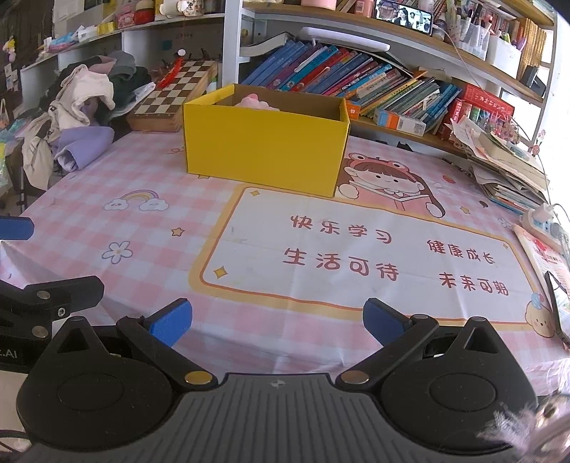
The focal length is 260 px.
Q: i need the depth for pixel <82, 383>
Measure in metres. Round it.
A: Approx. 0.04 metres
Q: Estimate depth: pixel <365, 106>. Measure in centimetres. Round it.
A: Approx. 66 centimetres
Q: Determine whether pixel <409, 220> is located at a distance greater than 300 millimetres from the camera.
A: Yes
